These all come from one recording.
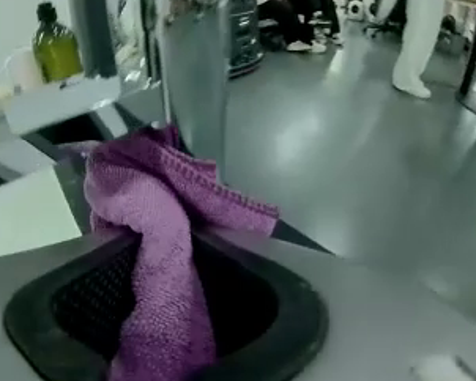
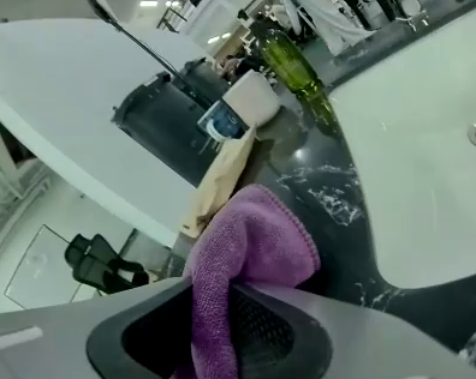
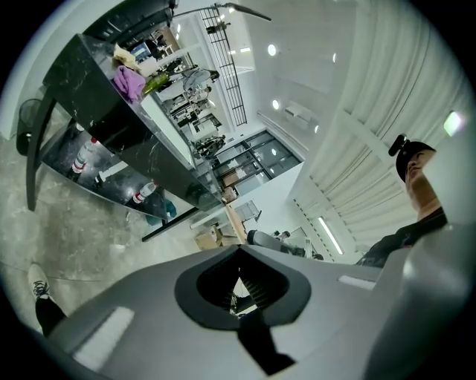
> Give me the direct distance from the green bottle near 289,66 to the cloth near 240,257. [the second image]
32.0 cm
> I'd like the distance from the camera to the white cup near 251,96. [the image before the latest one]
32.2 cm
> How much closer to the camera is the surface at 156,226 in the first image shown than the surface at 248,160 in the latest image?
567.4 cm
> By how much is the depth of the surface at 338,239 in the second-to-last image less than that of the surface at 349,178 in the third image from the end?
94.3 cm
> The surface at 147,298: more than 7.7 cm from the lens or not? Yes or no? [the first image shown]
yes
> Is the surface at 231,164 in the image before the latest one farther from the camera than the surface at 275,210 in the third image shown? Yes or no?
no
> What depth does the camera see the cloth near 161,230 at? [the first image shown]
10.1 cm
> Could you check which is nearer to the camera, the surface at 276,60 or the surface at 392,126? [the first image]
the surface at 392,126
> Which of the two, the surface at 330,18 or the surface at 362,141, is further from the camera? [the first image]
the surface at 330,18
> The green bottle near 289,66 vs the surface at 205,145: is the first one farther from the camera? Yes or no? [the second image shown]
no
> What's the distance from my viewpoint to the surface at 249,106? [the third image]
567.3 cm
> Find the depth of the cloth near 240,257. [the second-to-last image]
10.0 cm
